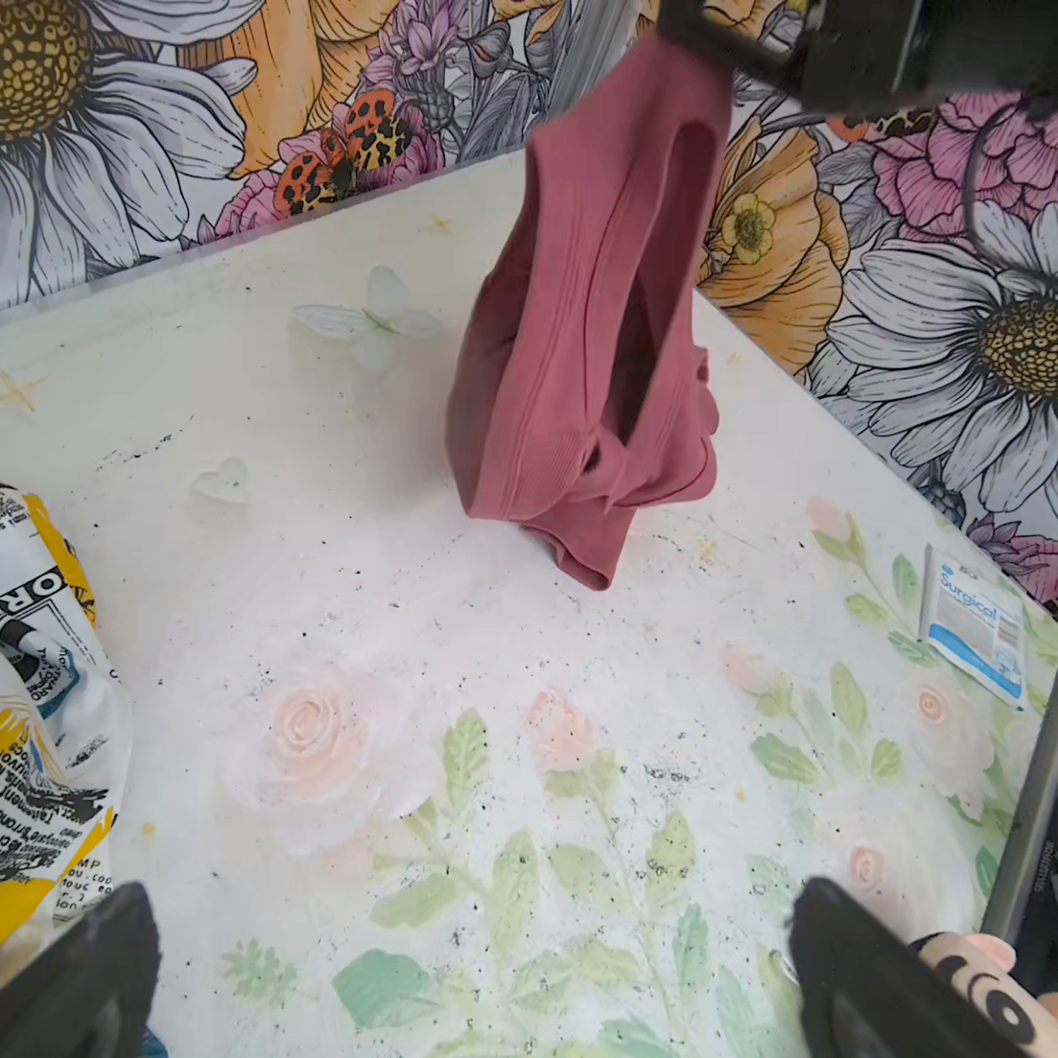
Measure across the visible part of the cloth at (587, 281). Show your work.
Real span ≈ 27.7 cm
Edge pixels: (575, 577), (595, 88)
Span in pixels = √((595 - 575)² + (577 - 88)²) = 489 px
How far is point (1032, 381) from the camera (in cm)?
58.8
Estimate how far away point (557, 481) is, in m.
0.325
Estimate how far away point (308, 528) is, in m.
0.420
